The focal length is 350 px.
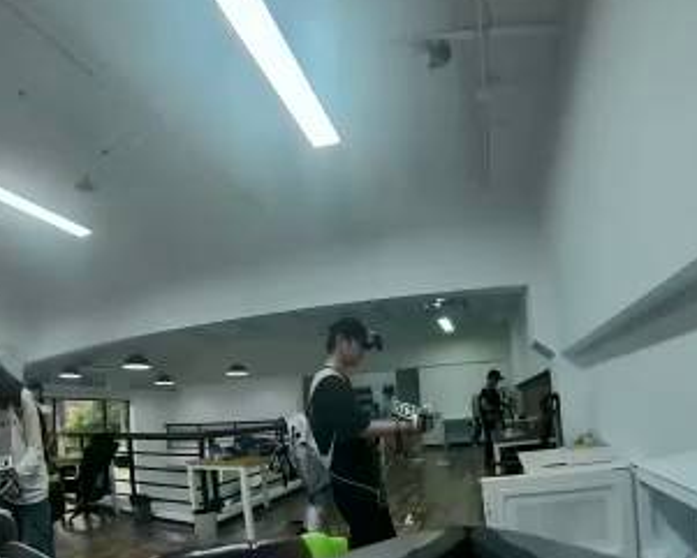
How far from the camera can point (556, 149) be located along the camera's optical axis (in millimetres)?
2031

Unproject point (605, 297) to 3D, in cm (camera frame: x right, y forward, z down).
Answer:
(117.4, 133.6, 4.0)

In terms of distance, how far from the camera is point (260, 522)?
327.8 centimetres

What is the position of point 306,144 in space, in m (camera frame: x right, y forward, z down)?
(-0.378, 3.067, -1.125)

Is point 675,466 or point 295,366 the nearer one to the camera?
point 675,466

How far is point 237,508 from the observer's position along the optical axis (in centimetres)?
348.6

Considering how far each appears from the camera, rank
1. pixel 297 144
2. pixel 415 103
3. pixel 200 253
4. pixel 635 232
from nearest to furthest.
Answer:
1. pixel 635 232
2. pixel 415 103
3. pixel 297 144
4. pixel 200 253

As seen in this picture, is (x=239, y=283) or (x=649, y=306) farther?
(x=239, y=283)

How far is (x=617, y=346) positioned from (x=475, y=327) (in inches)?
116.58

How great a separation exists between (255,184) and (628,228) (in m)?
3.260

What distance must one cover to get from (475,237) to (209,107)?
2.404 metres

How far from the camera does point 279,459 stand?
130.39 inches

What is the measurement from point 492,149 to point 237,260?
2770mm

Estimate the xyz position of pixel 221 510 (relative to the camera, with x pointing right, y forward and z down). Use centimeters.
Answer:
(-148.5, 326.0, 229.0)

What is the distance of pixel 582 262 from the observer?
1.691 metres

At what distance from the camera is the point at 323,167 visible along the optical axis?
10.781 feet

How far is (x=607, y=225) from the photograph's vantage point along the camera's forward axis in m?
1.278

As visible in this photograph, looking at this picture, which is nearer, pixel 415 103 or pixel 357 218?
pixel 415 103

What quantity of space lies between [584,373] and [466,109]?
7.186 feet

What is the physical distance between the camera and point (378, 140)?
288.4 centimetres

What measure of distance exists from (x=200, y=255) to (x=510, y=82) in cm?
357.9

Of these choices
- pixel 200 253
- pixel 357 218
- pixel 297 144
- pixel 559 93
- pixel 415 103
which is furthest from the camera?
pixel 200 253

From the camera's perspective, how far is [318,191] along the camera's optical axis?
143.29 inches
